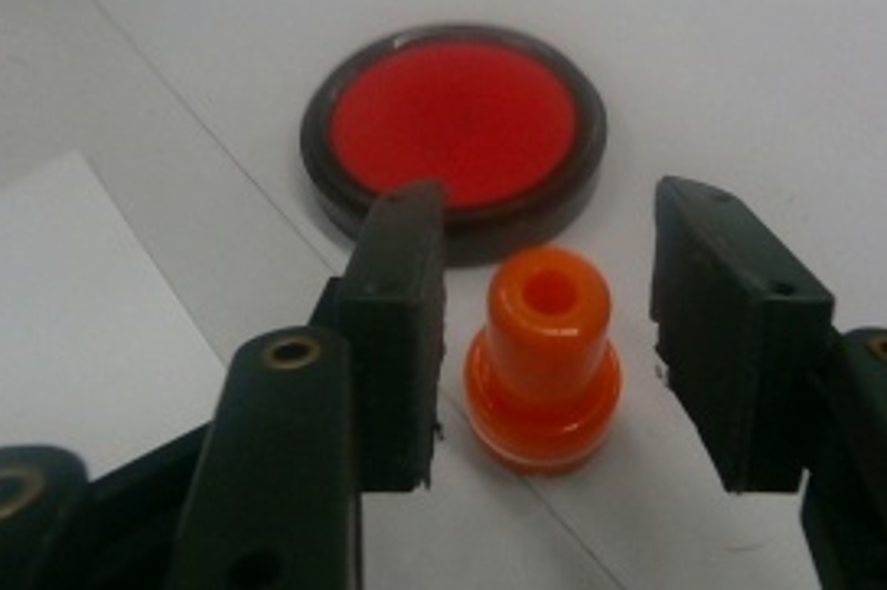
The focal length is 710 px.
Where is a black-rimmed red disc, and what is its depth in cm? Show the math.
Location: (458, 105)
Opposite edges: (312, 102), (593, 172)
Span in the image = √((593 − 312)² + (172 − 102)²) = 290 px
Actual span ≈ 6.7 cm
Depth = focal length × actual span / span in the image = 710 × 6.7 / 290 = 16.4 cm
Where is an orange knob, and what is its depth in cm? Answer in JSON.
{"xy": [542, 379], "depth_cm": 8.9}
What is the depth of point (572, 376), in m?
0.089
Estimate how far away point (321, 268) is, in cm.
14.9
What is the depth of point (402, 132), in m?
0.158
